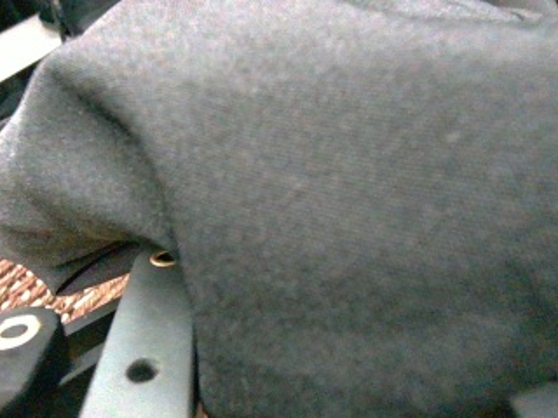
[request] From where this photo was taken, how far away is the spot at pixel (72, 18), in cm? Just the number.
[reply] 137.1
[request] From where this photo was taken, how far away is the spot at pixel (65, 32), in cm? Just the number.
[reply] 140.3
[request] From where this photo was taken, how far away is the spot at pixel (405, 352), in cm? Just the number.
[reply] 5.8
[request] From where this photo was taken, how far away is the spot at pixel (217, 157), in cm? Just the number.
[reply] 5.9
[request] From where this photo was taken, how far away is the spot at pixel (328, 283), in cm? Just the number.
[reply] 5.7
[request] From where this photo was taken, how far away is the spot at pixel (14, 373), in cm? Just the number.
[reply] 6.0
